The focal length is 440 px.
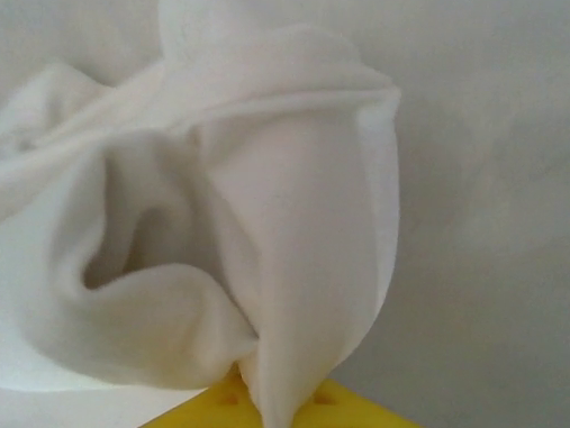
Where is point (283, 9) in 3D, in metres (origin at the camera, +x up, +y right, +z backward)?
(0.057, 0.000, -0.125)

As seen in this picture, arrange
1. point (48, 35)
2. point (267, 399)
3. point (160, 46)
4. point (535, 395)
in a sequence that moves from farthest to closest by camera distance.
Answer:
point (48, 35), point (160, 46), point (535, 395), point (267, 399)

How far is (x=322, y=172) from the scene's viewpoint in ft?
0.27

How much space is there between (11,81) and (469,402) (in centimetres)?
21.4

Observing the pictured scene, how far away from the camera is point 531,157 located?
9.9 cm

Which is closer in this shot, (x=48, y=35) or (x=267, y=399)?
(x=267, y=399)

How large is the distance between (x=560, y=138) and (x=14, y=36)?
206 mm

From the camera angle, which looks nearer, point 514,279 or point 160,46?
point 514,279

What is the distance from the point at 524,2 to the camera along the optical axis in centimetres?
9.8

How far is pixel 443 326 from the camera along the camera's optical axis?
112 mm

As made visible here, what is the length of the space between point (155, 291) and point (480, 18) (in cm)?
9.2

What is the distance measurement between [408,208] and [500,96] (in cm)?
3.3

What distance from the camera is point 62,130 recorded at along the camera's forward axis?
155mm

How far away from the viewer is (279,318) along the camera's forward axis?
2.92 inches

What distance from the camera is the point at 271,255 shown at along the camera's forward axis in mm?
77

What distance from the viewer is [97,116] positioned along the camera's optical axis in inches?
5.88

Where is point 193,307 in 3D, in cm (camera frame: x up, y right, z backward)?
(-1.8, -1.7, -8.2)

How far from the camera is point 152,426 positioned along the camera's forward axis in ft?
0.22

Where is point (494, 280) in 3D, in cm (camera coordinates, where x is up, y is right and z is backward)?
(-1.6, 4.9, -10.5)

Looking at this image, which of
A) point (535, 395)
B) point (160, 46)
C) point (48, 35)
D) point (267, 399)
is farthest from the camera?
point (48, 35)

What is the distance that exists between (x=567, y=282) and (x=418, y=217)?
3.5cm

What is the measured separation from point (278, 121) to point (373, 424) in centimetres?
5.5
